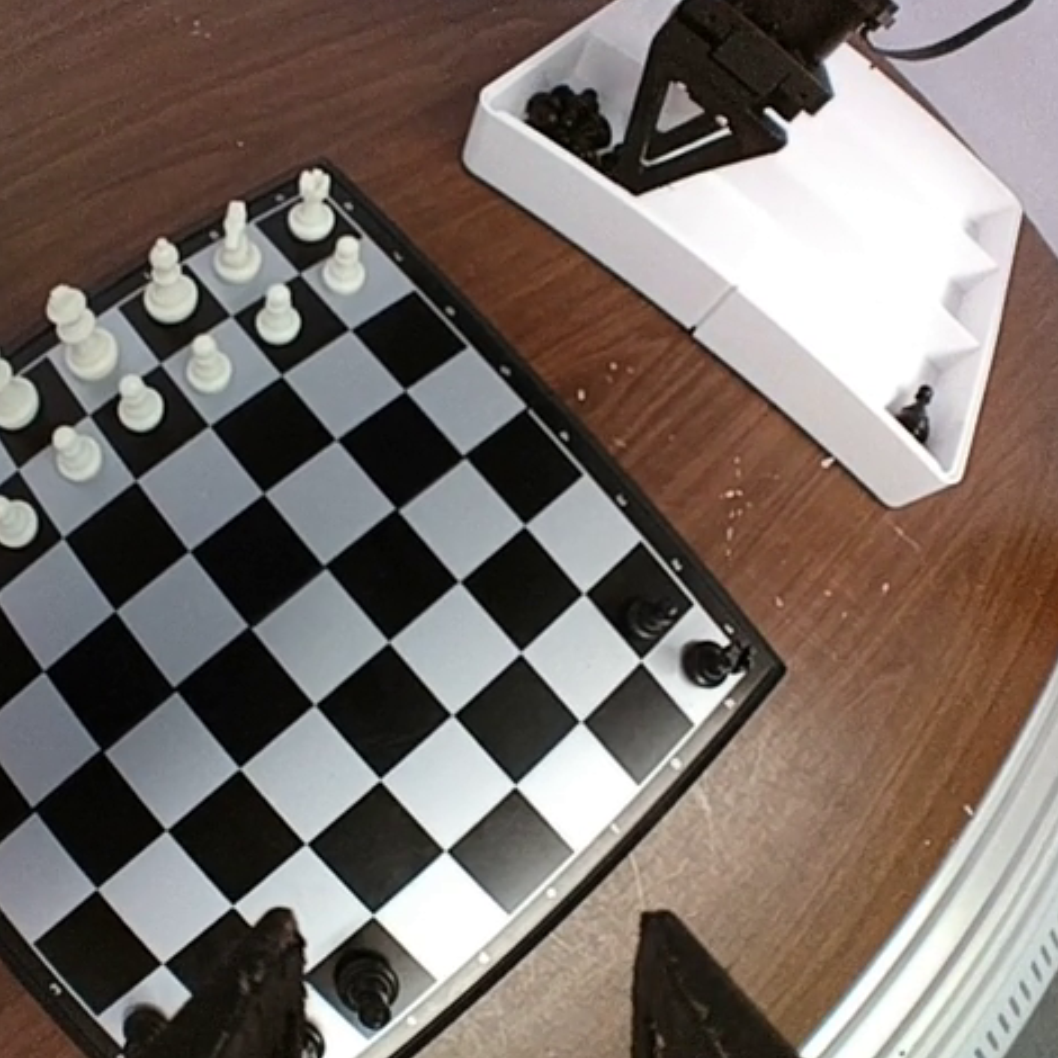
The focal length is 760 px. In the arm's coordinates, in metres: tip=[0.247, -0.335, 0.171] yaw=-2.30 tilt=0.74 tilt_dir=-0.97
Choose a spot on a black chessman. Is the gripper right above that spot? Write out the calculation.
Black chessman: at (365, 982)
Going straight down, the gripper lands at: (372, 849)
Gap right in the picture ~ -0.002 m
Gap up in the picture ~ -0.042 m
Picture right, in the arm's axes = (cos(yaw), sin(yaw)) = (cos(-2.30), sin(-2.30)) = (-0.666, -0.746)
Picture up, in the arm's axes = (-sin(yaw), cos(yaw)) = (0.746, -0.666)
Move = gap right * picture right + gap up * picture up = -0.002 * (-0.666, -0.746) + (-0.042) * (0.746, -0.666) = (-0.030, 0.029) m
Target = tip + move = (0.247, -0.335) + (-0.030, 0.029) = (0.217, -0.306) m
Length of the move = sqrt((-0.030)**2 + 0.029**2) = 0.042 m
Lined up (within 0.02 m)? 0.042 >= 0.02, so no
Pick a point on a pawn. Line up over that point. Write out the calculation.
Pawn: at (280, 320)
Going straight down, the gripper lands at: (372, 849)
Gap right in the picture ~ -0.042 m
Gap up in the picture ~ 0.177 m
Picture right, in the arm's axes = (cos(yaw), sin(yaw)) = (cos(-2.30), sin(-2.30)) = (-0.666, -0.746)
Picture up, in the arm's axes = (-sin(yaw), cos(yaw)) = (0.746, -0.666)
Move = gap right * picture right + gap up * picture up = -0.042 * (-0.666, -0.746) + 0.177 * (0.746, -0.666) = (0.160, -0.087) m
Target = tip + move = (0.247, -0.335) + (0.160, -0.087) = (0.407, -0.422) m
Length of the move = sqrt(0.160**2 + (-0.087)**2) = 0.182 m
Lined up to begin with (within 0.02 m)? 0.182 >= 0.02, so no
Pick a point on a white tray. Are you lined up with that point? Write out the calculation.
White tray: at (836, 264)
Going straight down, the gripper lands at: (372, 849)
Gap right in the picture ~ 0.227 m
Gap up in the picture ~ 0.271 m
Picture right, in the arm's axes = (cos(yaw), sin(yaw)) = (cos(-2.30), sin(-2.30)) = (-0.666, -0.746)
Picture up, in the arm's axes = (-sin(yaw), cos(yaw)) = (0.746, -0.666)
Move = gap right * picture right + gap up * picture up = 0.227 * (-0.666, -0.746) + 0.271 * (0.746, -0.666) = (0.051, -0.350) m
Target = tip + move = (0.247, -0.335) + (0.051, -0.350) = (0.298, -0.685) m
Length of the move = sqrt(0.051**2 + (-0.350)**2) = 0.354 m
Lined up (within 0.02 m)? 0.354 >= 0.02, so no
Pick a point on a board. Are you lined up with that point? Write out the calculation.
Board: at (311, 662)
Going straight down, the gripper lands at: (372, 849)
Gap right in the picture ~ -0.021 m
Gap up in the picture ~ 0.059 m
Picture right, in the arm's axes = (cos(yaw), sin(yaw)) = (cos(-2.30), sin(-2.30)) = (-0.666, -0.746)
Picture up, in the arm's axes = (-sin(yaw), cos(yaw)) = (0.746, -0.666)
Move = gap right * picture right + gap up * picture up = -0.021 * (-0.666, -0.746) + 0.059 * (0.746, -0.666) = (0.058, -0.024) m
Target = tip + move = (0.247, -0.335) + (0.058, -0.024) = (0.305, -0.359) m
Length of the move = sqrt(0.058**2 + (-0.024)**2) = 0.063 m
Lined up (within 0.02 m)? 0.063 >= 0.02, so no
